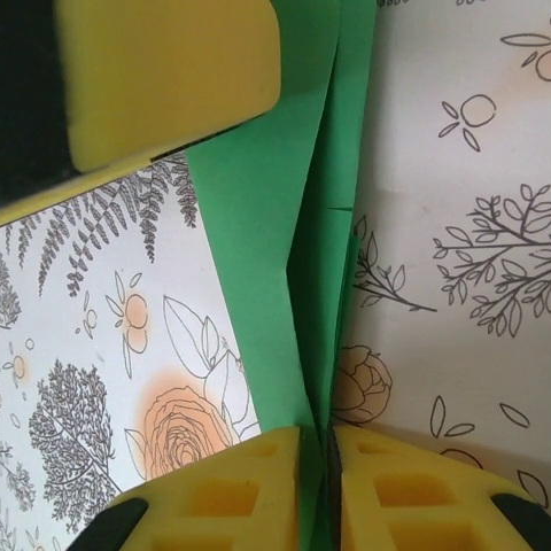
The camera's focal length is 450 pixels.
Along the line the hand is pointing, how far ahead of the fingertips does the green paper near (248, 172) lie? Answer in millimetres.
24 mm
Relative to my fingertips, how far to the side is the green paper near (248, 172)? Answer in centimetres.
left: 1.4 cm
